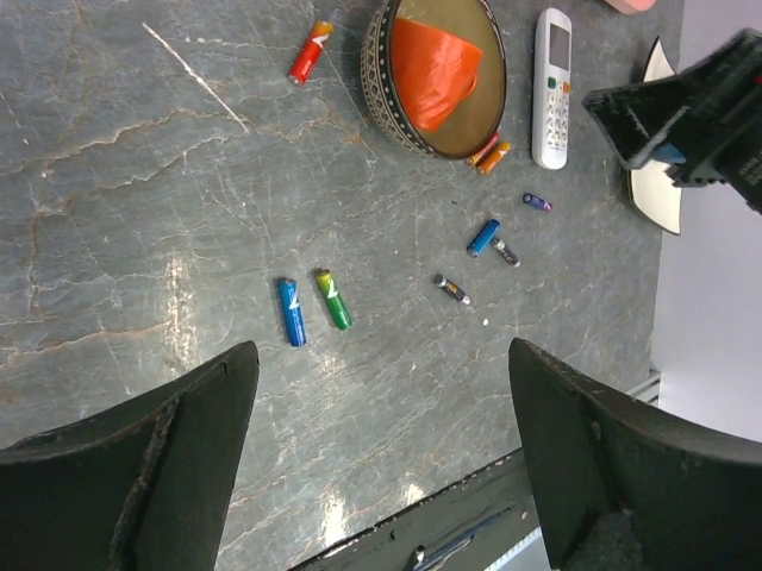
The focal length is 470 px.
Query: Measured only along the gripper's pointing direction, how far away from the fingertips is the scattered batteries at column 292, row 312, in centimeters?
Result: Approx. 9.4cm
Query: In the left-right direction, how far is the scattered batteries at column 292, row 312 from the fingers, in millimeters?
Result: Left by 57mm
